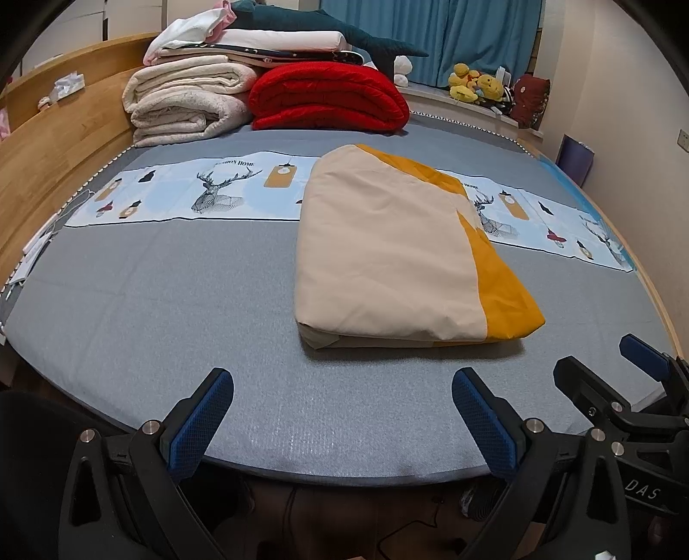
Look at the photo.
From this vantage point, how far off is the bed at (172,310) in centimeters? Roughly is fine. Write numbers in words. thirty-two centimetres
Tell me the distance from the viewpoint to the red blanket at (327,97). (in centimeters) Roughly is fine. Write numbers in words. seventy-two centimetres
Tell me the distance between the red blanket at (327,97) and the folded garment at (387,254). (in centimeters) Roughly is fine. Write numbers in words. seventy-five centimetres
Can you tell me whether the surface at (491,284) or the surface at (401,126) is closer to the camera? the surface at (491,284)
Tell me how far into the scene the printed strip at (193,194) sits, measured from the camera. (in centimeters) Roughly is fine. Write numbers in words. fifty-one centimetres
